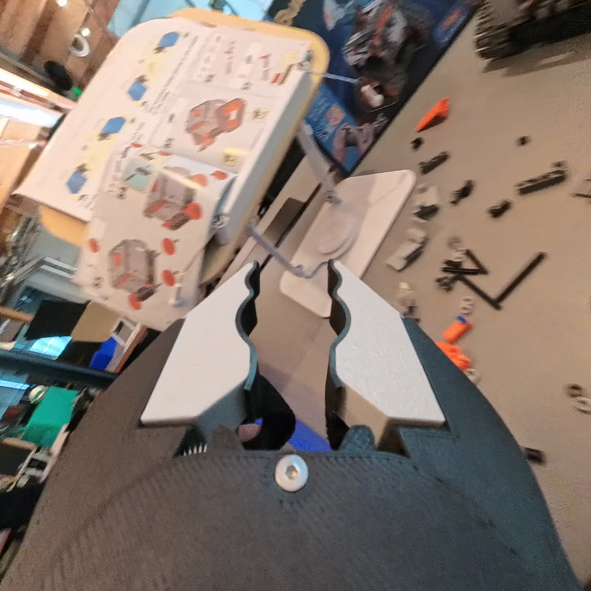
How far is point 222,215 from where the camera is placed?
24.3 centimetres

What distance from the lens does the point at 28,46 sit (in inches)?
149.05

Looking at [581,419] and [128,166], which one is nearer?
[581,419]

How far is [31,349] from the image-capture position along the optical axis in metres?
4.753

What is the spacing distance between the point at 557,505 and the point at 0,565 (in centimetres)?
479.3

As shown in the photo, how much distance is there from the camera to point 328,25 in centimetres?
34.3

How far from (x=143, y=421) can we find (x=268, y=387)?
0.469ft

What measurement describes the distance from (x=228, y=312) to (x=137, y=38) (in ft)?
1.464

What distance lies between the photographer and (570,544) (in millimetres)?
140

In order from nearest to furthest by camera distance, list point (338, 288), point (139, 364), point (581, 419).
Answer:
point (139, 364) → point (338, 288) → point (581, 419)

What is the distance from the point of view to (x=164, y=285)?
0.833 ft

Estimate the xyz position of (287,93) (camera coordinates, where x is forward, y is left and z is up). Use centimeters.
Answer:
(26.2, 0.8, 20.5)

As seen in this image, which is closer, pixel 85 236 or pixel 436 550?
pixel 436 550

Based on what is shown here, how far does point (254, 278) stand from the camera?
123 millimetres

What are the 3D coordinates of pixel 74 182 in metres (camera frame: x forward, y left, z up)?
(0.287, 0.245, 0.126)

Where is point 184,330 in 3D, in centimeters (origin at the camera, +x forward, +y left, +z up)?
(8.8, 3.7, -1.2)

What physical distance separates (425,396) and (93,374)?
1.023 meters

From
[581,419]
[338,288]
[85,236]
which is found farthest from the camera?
[85,236]

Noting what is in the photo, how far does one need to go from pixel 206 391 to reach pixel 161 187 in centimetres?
23.9

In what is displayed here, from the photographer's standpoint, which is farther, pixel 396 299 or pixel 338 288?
pixel 396 299

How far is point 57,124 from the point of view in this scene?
240.4cm

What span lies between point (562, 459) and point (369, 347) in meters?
0.169

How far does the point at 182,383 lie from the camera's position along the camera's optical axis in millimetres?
70
